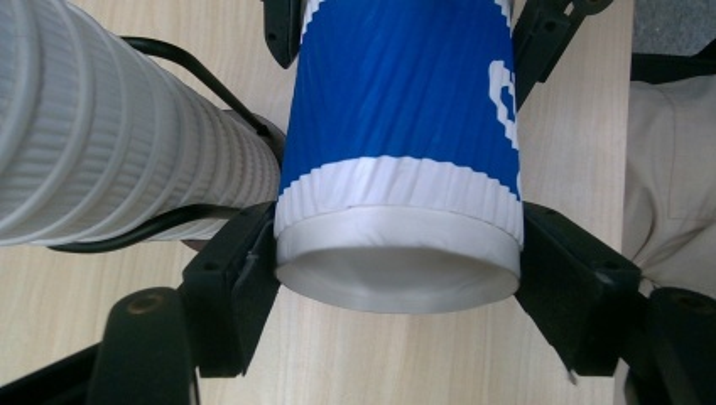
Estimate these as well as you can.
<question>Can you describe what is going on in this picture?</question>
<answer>A black gripper is holding a blue and white paper cup with its open rim facing the camera, above a light wood-look surface. To the left is a long, white, ribbed stack held by a black wire frame. Beige fabric that looks like clothing is visible at the right edge.</answer>
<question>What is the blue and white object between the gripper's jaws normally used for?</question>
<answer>Holding drinks</answer>
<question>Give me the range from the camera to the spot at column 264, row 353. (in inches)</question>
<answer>10.3</answer>
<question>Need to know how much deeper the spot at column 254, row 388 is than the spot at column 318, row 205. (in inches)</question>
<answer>7.5</answer>
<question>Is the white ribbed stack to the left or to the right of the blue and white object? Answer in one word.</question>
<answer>Left</answer>
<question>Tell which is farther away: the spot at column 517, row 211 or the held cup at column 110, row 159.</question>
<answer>held cup at column 110, row 159</answer>
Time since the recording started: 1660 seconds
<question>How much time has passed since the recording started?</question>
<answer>1660 seconds have passed since the recording started.</answer>
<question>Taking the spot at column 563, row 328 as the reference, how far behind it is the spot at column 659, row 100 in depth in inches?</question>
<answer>10.5</answer>
